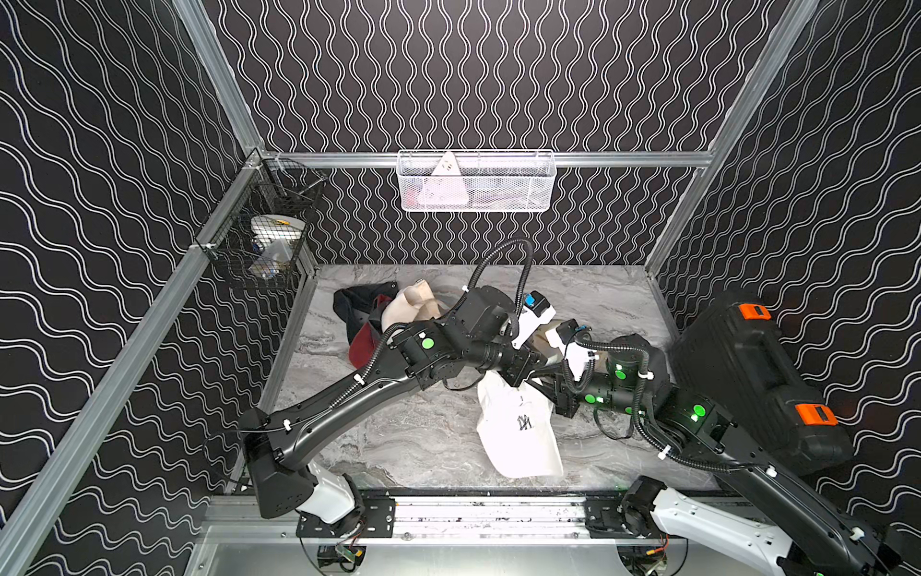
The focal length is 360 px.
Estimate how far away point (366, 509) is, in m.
0.687
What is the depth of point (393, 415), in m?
0.902
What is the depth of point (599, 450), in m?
0.849
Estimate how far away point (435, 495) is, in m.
0.800
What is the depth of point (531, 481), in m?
0.808
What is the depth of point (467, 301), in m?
0.492
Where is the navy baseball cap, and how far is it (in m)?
(358, 302), 0.996 m
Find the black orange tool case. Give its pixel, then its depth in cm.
(727, 340), 78.2 cm
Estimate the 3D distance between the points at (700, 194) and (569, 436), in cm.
76.9
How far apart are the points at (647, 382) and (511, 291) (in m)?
0.723
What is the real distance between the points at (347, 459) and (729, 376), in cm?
87.1
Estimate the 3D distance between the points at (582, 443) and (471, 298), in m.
0.580
